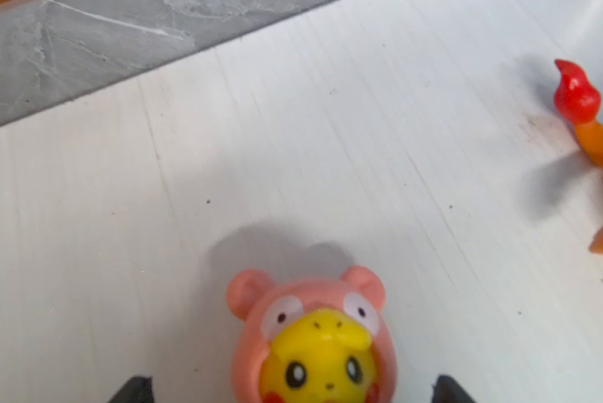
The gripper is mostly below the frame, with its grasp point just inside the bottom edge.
[request] Find the offset of the pink-hooded figurine at pixel (315, 364) from the fingertip point, expressed in the gripper frame. Measure in centimeters.
[reply] right: 0.6 cm; up: 1.4 cm; back: 0.2 cm
